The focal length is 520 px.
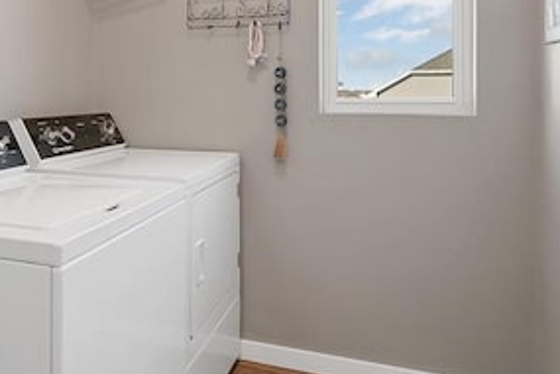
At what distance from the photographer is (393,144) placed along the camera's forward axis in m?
2.31

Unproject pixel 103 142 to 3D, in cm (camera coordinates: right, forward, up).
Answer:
(-79, 221, 19)

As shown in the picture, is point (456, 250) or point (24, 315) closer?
point (24, 315)

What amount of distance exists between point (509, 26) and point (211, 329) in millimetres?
1616

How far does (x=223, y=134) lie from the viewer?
7.84 ft

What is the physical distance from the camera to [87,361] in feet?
3.48

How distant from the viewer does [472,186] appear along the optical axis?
2.28m

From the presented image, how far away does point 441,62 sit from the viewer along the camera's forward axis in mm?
2298

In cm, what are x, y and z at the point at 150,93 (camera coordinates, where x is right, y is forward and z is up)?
(-63, 243, 45)

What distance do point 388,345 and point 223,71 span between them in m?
1.35

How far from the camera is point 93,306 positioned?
106 centimetres

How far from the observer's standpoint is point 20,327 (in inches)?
38.2

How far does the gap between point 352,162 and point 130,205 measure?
4.19 ft

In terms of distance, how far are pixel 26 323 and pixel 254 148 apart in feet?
4.99

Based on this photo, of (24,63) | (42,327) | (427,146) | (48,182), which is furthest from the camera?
(427,146)

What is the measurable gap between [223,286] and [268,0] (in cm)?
123

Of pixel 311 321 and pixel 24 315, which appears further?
pixel 311 321

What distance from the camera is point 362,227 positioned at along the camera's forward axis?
7.78ft

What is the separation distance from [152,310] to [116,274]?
0.26m

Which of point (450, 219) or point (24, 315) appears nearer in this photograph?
point (24, 315)

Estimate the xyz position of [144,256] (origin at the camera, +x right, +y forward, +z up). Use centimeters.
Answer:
(-35, 131, -17)

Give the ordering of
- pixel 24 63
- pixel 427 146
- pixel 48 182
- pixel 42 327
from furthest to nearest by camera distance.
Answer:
1. pixel 427 146
2. pixel 24 63
3. pixel 48 182
4. pixel 42 327

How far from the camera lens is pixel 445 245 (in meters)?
2.33
